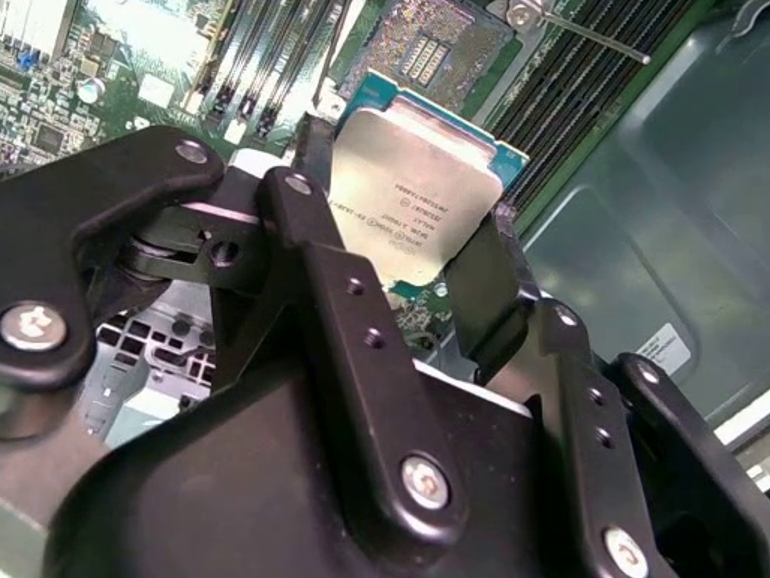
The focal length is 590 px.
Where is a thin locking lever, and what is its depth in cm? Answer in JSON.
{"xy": [593, 33], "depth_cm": 24.3}
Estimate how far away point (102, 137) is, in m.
0.270
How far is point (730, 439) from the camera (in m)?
0.153
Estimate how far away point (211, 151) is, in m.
0.108
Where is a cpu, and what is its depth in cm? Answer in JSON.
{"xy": [423, 196], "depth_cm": 14.5}
